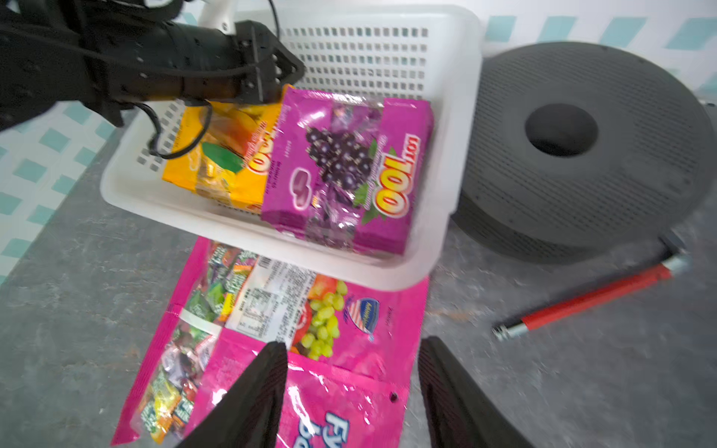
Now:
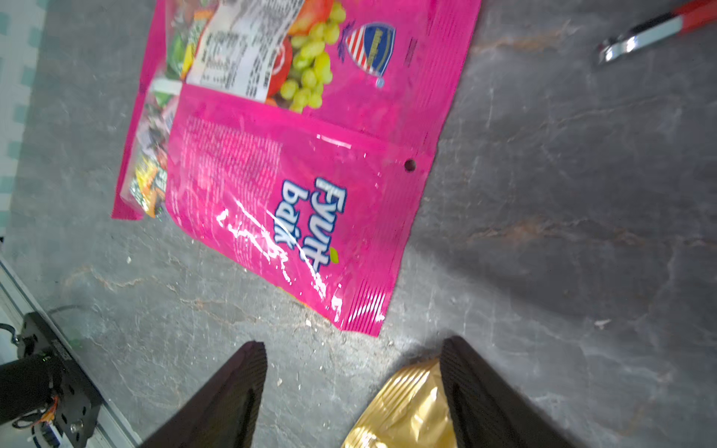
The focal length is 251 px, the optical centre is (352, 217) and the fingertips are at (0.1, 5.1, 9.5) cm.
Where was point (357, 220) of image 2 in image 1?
out of view
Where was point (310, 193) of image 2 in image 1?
[322, 428]
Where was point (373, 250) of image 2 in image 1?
out of view
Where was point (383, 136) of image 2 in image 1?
[374, 376]
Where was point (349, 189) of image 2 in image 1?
[351, 420]
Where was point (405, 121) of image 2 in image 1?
[388, 364]
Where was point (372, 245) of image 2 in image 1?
out of view
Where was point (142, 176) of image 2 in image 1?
[161, 403]
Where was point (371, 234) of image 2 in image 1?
out of view
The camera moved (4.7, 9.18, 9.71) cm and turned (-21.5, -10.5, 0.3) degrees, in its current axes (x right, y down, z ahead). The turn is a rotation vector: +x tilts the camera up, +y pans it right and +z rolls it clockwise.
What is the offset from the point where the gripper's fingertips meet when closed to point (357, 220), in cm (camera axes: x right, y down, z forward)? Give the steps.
In image 1: out of view, so can't triangulate
Depth ≈ 16.5 cm
Right of the camera = (x − centre x) × depth / focal length = (357 − 352) × 16.5 / 251 = 0.3 cm
Down from the camera = (y − centre y) × depth / focal length = (220 − 217) × 16.5 / 251 = 0.2 cm
Offset = (right, down, depth) − fingertips = (0.3, 0.2, 16.5) − (0.1, 5.1, 9.5) = (0.2, -4.9, 7.0) cm
Is that point where the fingertips would close? no
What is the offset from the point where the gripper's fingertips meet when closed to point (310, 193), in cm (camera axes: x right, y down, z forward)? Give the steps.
In image 1: (322, 428)
Lens distortion: small, but non-square pixels can throw off triangulation
Depth ≈ 16.4 cm
Right of the camera ≈ -2.8 cm
Down from the camera ≈ -1.4 cm
Offset = (right, down, depth) − fingertips = (-2.8, -1.4, 16.4) − (0.1, 5.1, 9.5) = (-2.9, -6.5, 6.9) cm
Is that point where the fingertips would close? no
